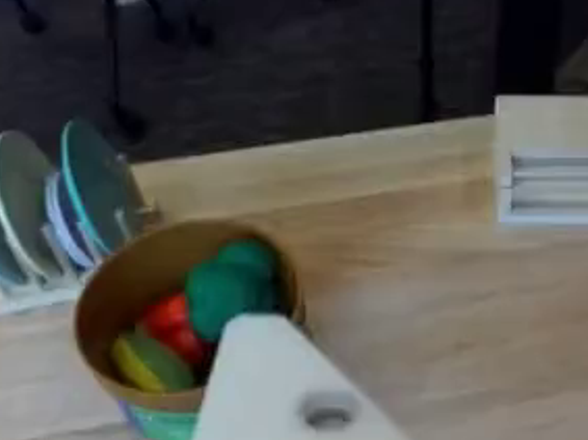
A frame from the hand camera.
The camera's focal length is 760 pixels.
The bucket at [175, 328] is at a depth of 0.518 m.
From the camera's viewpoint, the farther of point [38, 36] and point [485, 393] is point [38, 36].
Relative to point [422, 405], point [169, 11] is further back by 2.119 m.
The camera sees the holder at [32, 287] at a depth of 0.626 m.
